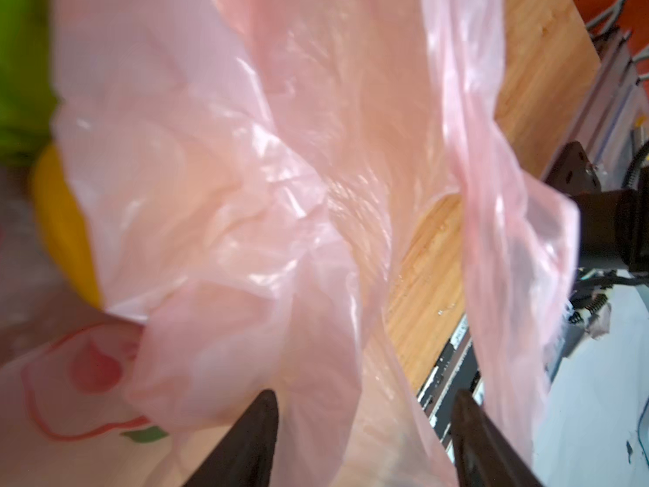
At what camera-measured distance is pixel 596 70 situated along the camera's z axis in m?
0.305

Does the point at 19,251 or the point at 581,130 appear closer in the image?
the point at 19,251

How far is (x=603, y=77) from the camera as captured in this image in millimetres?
317

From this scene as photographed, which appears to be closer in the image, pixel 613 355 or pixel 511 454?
pixel 511 454

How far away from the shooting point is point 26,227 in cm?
13.0

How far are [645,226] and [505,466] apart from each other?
0.705 ft

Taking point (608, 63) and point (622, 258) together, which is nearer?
point (622, 258)

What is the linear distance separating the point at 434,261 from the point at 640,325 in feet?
1.157

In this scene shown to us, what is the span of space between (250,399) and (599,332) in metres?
0.365

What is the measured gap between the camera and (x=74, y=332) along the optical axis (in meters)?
0.138

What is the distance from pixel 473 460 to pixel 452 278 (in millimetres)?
159

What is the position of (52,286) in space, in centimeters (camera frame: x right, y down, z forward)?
(-10.9, 1.6, 13.6)

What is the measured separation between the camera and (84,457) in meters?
0.137

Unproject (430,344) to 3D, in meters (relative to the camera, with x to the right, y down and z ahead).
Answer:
(0.078, 0.068, 0.207)

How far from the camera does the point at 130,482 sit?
0.144 meters

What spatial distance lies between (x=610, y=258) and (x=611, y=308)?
0.502 ft

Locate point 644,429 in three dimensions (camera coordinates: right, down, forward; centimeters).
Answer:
(39.3, 21.6, 31.6)

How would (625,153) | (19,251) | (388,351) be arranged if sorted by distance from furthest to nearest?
(625,153)
(388,351)
(19,251)

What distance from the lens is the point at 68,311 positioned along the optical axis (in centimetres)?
13.8

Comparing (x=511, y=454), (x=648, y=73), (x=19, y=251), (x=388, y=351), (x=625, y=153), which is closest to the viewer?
(x=511, y=454)

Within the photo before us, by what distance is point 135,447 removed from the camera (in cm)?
14.4

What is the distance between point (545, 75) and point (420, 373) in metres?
0.299

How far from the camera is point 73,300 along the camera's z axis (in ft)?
0.452
